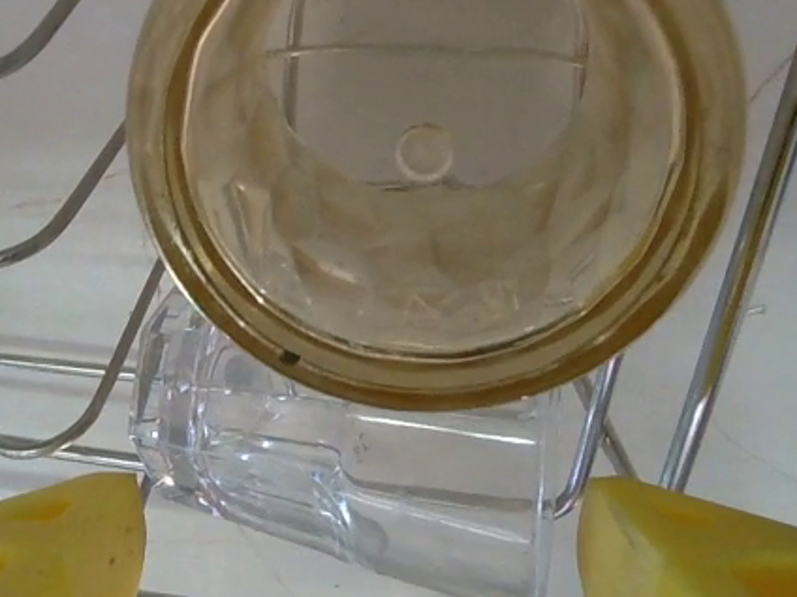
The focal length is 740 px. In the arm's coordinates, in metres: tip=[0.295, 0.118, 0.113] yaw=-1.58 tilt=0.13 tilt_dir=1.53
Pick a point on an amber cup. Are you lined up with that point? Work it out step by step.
Amber cup: pixel (440, 106)
Where the gripper would land: (382, 392)
Offset right in the picture ≈ 0.005 m
Offset up in the picture ≈ 0.025 m
Picture right, in the arm's axes = (cos(yaw), sin(yaw)) = (cos(-1.58), sin(-1.58)) = (-0.009, -1.000)
Picture up, in the arm's axes = (-sin(yaw), cos(yaw)) = (1.000, -0.009)
Move = offset right × picture right + offset up × picture up = 0.005 × (-0.009, -1.000) + 0.025 × (1.000, -0.009) = (0.025, -0.005) m
New position = tip + move = (0.295, 0.118) + (0.025, -0.005) = (0.320, 0.113) m
Distance to move = √(0.025² + (-0.005)²) = 0.025 m
Lined up (within 0.02 m)? 0.025 ≥ 0.02, so no
